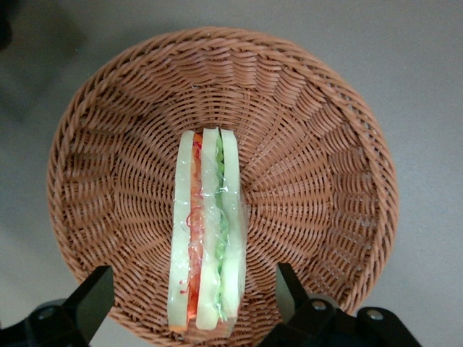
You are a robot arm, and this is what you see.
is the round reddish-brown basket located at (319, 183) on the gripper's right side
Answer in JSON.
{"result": true}
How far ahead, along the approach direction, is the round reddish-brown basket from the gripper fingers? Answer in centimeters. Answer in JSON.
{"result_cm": 9.9}
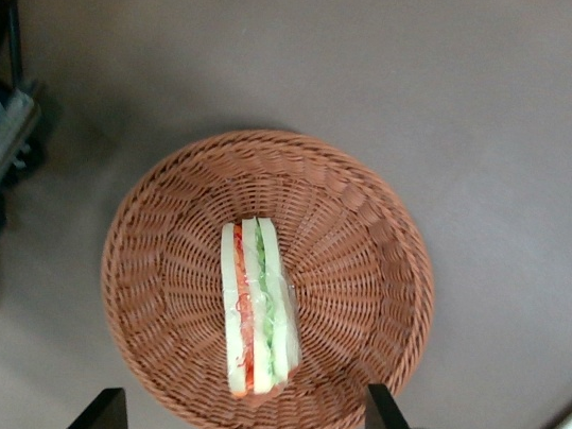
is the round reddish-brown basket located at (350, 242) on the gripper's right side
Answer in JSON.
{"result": true}
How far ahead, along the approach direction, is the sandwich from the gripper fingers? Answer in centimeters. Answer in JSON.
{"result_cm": 14.2}
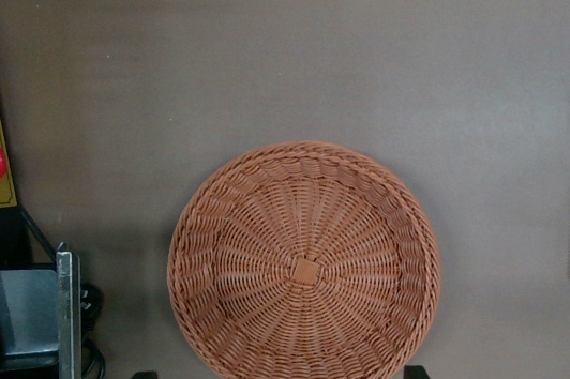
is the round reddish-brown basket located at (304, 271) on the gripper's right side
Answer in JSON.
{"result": false}
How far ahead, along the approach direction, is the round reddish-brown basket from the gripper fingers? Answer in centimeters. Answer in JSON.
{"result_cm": 31.6}
